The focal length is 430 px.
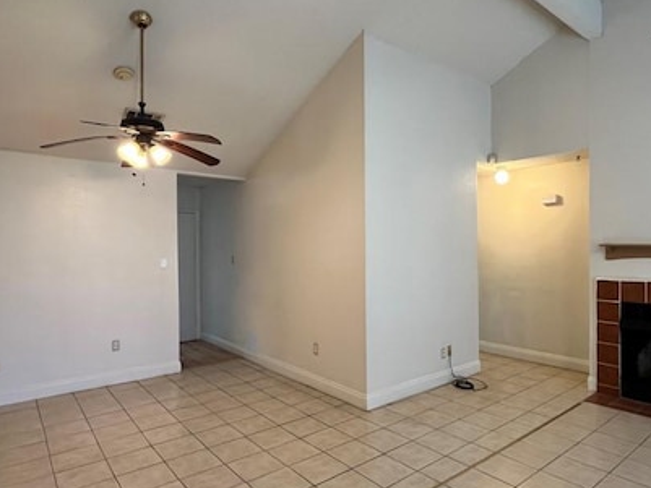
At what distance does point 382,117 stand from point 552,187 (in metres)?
2.56

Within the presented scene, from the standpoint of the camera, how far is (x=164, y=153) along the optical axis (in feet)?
10.7

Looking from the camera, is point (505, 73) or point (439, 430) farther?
point (505, 73)

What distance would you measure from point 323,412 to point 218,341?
3093 mm

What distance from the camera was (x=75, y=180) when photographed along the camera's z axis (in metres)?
4.73

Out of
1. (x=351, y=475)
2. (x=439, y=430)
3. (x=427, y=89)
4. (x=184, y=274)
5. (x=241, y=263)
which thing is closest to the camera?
(x=351, y=475)

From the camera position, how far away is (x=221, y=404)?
4131mm

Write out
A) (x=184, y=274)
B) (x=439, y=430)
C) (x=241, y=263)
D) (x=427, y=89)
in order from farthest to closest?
(x=184, y=274)
(x=241, y=263)
(x=427, y=89)
(x=439, y=430)

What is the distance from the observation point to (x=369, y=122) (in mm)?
3799

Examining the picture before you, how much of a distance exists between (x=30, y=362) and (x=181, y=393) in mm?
1503

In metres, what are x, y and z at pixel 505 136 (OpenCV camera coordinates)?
(2.08, -1.22, 4.83)

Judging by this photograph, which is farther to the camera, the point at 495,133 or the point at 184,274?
the point at 184,274

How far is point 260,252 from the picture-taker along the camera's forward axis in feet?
17.6

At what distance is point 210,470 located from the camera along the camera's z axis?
290 centimetres

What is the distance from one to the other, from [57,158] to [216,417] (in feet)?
10.3

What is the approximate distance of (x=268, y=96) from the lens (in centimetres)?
433

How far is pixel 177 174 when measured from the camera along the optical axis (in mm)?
5384

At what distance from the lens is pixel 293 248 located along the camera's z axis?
476 cm

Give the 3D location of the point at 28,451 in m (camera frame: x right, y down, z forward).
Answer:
(-2.19, 1.55, 3.29)

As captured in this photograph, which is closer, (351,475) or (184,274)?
(351,475)

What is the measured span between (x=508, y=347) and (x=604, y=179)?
2.50 meters

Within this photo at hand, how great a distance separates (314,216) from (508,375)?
2.83 metres

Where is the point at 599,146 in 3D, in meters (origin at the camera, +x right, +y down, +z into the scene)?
(2.66, -0.94, 4.02)
